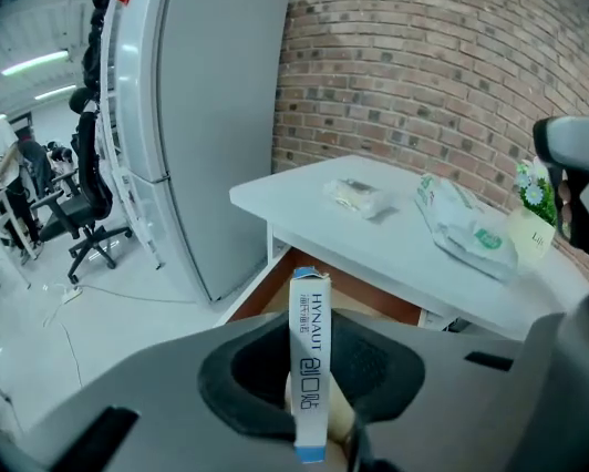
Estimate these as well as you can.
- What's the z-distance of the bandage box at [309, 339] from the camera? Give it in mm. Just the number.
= 88
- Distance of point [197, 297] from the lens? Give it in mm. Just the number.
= 713
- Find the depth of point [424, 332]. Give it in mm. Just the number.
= 60
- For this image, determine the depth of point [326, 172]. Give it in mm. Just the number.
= 329
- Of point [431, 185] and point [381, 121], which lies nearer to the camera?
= point [431, 185]
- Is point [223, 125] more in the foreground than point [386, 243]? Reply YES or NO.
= NO.
